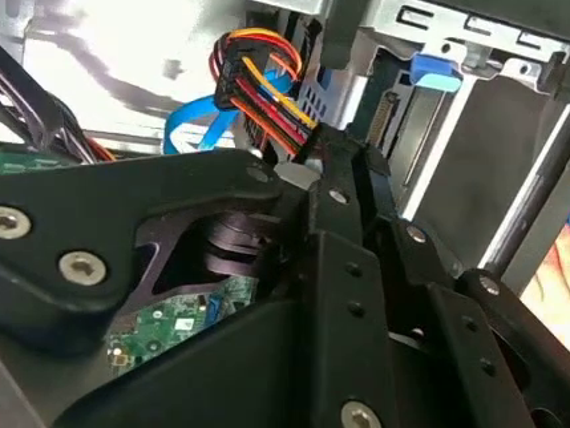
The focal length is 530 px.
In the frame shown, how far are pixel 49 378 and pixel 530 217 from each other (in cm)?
19.8

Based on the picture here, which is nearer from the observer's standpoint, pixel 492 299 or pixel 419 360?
pixel 419 360

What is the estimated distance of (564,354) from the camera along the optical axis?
10.4cm

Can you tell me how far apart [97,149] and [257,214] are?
0.575 ft

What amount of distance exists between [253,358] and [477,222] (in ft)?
0.65

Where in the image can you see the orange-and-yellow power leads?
[263, 77]

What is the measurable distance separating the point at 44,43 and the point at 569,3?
25.8 cm

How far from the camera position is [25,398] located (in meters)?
0.06

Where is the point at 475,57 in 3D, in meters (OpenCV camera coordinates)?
(0.068, -0.055, 0.182)

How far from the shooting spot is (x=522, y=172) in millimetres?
212

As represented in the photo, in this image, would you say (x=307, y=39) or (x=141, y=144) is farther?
(x=141, y=144)

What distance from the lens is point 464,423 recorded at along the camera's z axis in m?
0.07

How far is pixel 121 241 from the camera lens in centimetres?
7.8

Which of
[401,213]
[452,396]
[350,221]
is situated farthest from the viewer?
[401,213]

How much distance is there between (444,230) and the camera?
0.28 m

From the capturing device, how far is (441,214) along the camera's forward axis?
28.4 centimetres

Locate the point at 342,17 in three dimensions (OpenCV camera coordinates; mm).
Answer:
(16, -56, 149)

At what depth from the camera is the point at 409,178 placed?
0.21m
